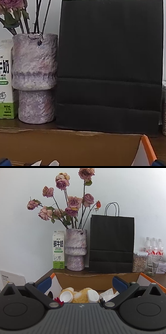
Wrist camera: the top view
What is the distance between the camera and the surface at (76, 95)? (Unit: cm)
52.8 cm
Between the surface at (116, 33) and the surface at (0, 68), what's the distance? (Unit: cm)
33.7 cm
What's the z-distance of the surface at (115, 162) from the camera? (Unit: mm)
319 mm
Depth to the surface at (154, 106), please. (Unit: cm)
47.7 cm
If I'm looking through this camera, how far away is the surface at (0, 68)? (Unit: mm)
597 mm
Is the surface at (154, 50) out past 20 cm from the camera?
yes
